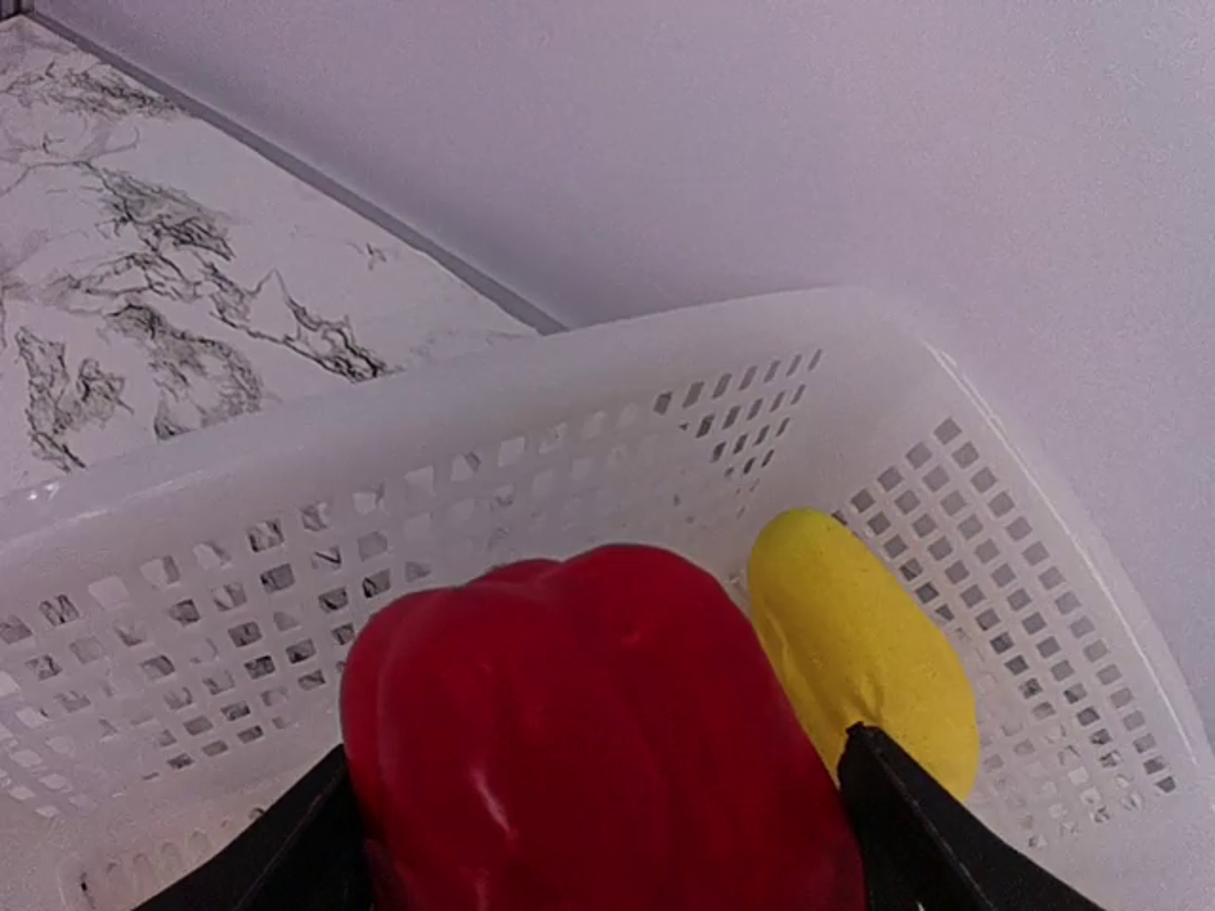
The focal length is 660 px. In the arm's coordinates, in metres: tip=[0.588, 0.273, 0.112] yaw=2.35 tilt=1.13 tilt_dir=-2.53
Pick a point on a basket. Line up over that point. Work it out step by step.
Basket: at (196, 579)
Going straight down, the gripper lands at: (598, 781)
Gap right in the image ≈ -0.071 m
Gap up in the image ≈ 0.028 m
Image right, in the arm's axes = (cos(yaw), sin(yaw)) = (cos(2.35), sin(2.35)) = (-0.703, 0.711)
Image up, in the arm's axes = (-sin(yaw), cos(yaw)) = (-0.711, -0.703)
Move = gap right × image right + gap up × image up = -0.071 × (-0.703, 0.711) + 0.028 × (-0.711, -0.703) = (0.030, -0.070) m
Target = tip + move = (0.588, 0.273) + (0.030, -0.070) = (0.618, 0.203) m
Length of the move = √(0.030² + (-0.070)²) = 0.076 m
Lined up before the move (within 0.02 m)? 0.076 ≥ 0.02, so no
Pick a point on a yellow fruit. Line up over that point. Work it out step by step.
Yellow fruit: at (855, 650)
Going straight down, the gripper lands at: (598, 781)
Gap right in the image ≈ 0.094 m
Gap up in the image ≈ 0.042 m
Image right, in the arm's axes = (cos(yaw), sin(yaw)) = (cos(2.35), sin(2.35)) = (-0.703, 0.711)
Image up, in the arm's axes = (-sin(yaw), cos(yaw)) = (-0.711, -0.703)
Move = gap right × image right + gap up × image up = 0.094 × (-0.703, 0.711) + 0.042 × (-0.711, -0.703) = (-0.096, 0.037) m
Target = tip + move = (0.588, 0.273) + (-0.096, 0.037) = (0.492, 0.310) m
Length of the move = √((-0.096)² + 0.037²) = 0.103 m
Lined up before the move (within 0.02 m)? 0.103 ≥ 0.02, so no
